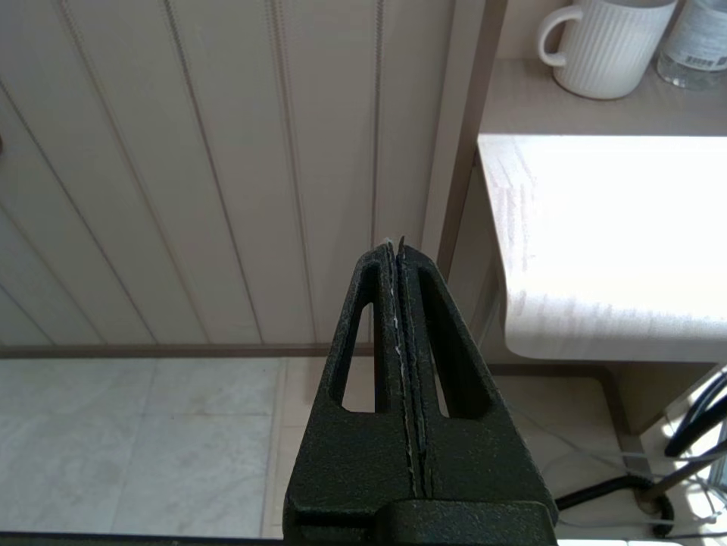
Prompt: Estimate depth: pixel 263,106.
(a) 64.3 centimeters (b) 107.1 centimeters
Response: a

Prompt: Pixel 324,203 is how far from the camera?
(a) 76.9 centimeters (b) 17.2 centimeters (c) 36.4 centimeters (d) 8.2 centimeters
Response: a

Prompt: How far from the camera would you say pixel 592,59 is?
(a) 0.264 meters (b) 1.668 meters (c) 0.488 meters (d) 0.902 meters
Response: c

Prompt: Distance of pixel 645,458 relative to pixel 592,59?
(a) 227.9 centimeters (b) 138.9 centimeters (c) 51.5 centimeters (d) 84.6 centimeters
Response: d

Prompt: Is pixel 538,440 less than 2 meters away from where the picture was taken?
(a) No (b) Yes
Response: b

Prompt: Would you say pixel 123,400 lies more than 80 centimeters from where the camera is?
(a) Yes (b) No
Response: a

